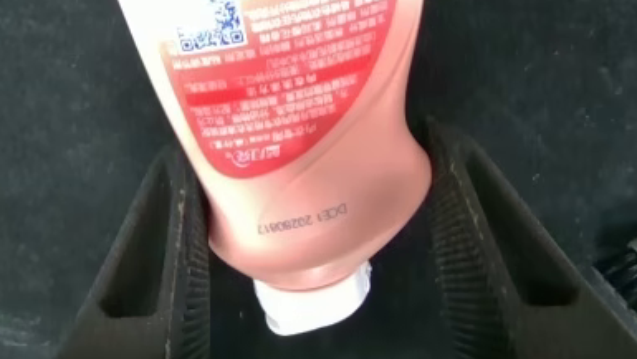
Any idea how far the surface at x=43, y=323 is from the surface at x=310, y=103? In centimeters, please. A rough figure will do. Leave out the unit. 11
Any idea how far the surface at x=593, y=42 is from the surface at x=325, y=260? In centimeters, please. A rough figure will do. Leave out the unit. 8
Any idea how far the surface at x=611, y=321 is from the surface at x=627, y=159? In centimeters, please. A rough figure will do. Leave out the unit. 8
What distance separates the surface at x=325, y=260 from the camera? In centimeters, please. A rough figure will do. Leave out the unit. 10
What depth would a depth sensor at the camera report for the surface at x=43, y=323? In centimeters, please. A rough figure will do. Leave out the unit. 15
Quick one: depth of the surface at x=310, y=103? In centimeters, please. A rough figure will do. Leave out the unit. 9
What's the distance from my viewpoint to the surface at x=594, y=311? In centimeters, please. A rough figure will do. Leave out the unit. 8
